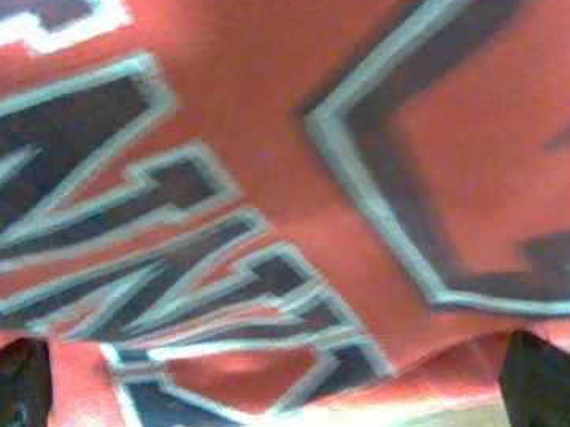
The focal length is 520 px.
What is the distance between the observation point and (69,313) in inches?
4.30

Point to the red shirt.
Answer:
(245, 142)

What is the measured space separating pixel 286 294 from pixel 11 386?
54 millimetres

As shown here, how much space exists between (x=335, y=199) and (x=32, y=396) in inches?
2.62

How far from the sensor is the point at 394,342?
0.394ft

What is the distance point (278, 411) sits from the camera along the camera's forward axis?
124mm

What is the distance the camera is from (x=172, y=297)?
4.31 inches

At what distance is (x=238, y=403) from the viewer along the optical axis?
0.400 feet

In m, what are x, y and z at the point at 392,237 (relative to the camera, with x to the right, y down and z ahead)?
(0.023, 0.005, 0.110)

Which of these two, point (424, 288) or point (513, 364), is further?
point (424, 288)

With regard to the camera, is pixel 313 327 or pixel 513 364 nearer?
pixel 513 364

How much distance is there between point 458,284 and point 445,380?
25 mm

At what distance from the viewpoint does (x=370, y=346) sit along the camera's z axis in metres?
0.12

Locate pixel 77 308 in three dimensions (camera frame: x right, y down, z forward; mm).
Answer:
(-44, 20, 109)

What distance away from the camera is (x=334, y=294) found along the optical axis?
0.374 ft

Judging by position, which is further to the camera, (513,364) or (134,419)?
(134,419)

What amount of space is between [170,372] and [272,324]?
1.05 inches

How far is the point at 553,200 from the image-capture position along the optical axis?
11.1 cm
